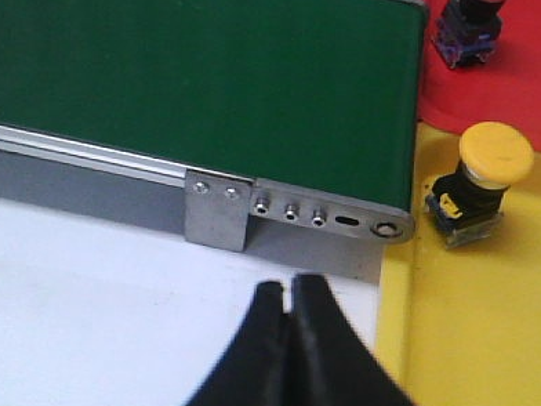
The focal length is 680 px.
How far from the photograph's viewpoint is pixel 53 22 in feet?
1.204

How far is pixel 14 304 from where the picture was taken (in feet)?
1.166

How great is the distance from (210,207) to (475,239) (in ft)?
0.517

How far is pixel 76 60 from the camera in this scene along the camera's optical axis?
1.163 feet

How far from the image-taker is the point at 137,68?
1.168 ft

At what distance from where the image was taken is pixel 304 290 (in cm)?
10.9

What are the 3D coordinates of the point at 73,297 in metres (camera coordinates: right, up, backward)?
(-0.101, -0.048, -0.361)

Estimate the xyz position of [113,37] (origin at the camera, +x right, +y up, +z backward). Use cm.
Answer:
(-8.5, 8.9, -36.5)

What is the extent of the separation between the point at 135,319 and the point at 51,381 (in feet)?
0.157

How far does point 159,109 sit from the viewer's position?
34.3 cm

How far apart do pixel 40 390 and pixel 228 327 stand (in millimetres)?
93

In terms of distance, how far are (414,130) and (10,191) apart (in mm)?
228

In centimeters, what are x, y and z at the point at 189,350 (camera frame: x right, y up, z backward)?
(-4.1, -7.4, -35.2)

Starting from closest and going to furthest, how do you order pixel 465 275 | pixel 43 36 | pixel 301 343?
pixel 301 343 → pixel 43 36 → pixel 465 275

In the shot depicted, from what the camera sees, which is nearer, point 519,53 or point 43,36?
point 43,36

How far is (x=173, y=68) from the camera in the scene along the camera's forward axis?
0.359m

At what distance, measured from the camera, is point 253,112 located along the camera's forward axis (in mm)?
348

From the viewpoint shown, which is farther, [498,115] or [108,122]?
[498,115]

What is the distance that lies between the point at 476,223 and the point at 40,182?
9.72 inches

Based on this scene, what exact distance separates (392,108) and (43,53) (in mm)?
186

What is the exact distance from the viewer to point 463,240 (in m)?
0.389

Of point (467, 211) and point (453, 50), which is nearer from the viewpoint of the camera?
point (467, 211)

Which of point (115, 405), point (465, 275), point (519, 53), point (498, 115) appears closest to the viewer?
point (115, 405)
